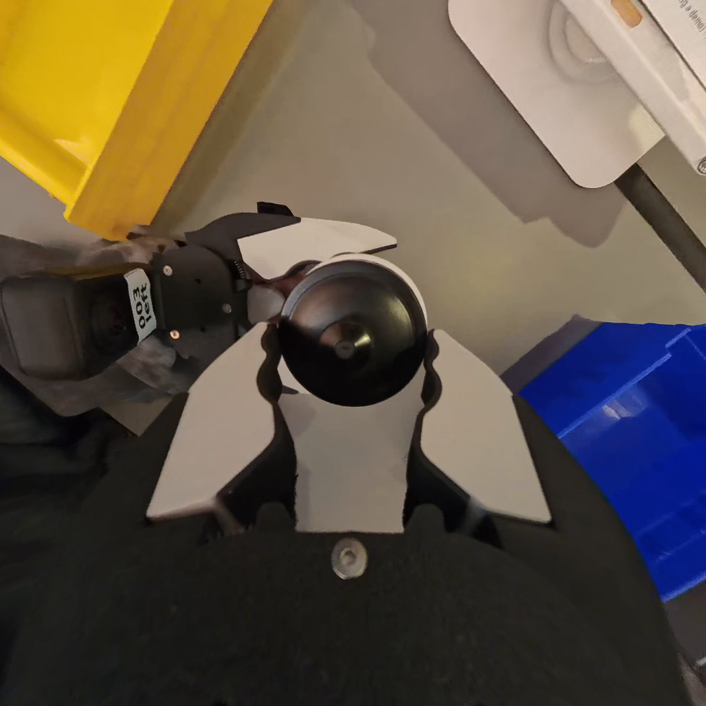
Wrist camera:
Of the surface at (17, 156) and the surface at (164, 272), the one in front from the camera's view is the surface at (164, 272).
The distance separating the surface at (705, 512) and the surface at (457, 277) is roughly 343 mm.
The surface at (705, 512) is at a depth of 298 mm.
